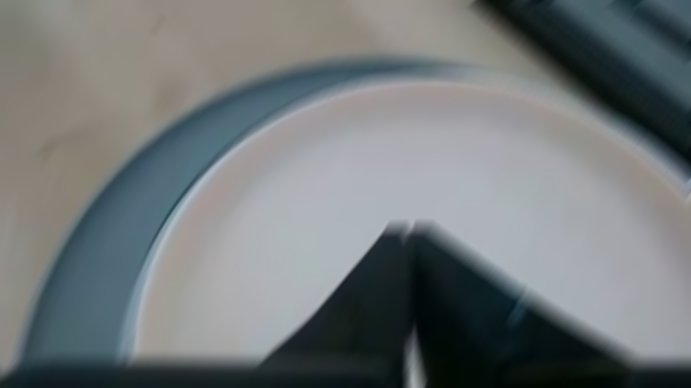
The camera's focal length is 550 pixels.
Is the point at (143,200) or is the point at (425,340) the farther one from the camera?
the point at (143,200)
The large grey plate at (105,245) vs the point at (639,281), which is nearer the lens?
the point at (639,281)
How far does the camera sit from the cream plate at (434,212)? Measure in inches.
8.3 in
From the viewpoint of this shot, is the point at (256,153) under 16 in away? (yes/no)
yes
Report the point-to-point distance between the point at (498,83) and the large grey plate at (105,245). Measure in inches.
6.9 in
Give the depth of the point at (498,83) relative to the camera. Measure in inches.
8.3 in
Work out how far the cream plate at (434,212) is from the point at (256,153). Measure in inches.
2.9 in
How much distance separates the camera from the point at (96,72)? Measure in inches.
11.6 in
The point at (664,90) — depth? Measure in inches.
10.2 in
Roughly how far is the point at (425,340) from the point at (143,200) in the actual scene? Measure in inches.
7.2 in
